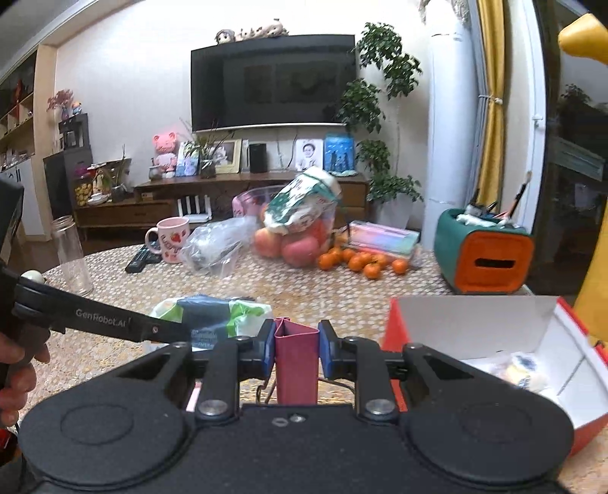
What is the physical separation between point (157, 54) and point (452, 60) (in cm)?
216.8

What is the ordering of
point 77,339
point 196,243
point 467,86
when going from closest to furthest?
point 77,339, point 196,243, point 467,86

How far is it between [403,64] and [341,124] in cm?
61.9

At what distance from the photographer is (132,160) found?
82.55 inches

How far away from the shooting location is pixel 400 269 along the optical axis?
1.910 ft

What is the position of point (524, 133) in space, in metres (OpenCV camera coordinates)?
(1.238, -0.694, 1.061)

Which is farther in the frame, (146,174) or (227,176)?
(146,174)

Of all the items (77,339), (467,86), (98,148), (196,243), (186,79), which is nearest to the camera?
(77,339)

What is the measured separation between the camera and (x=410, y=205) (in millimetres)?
1701

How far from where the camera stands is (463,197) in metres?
1.47

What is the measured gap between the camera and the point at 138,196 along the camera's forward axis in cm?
190.0

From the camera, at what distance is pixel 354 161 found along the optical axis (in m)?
1.90

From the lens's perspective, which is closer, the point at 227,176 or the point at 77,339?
the point at 77,339

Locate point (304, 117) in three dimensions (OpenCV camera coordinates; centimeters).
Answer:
(4.8, -98.5, 178.7)

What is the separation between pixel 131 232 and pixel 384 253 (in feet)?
6.99

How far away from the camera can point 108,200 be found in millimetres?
2014

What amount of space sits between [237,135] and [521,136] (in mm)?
1910

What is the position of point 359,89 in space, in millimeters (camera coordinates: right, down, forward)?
(372, -1027, 1465)

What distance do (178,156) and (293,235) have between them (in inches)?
73.19

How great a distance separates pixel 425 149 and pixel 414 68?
1.799 feet

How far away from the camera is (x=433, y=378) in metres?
0.07

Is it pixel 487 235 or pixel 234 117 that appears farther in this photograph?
pixel 234 117

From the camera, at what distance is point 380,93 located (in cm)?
157.6
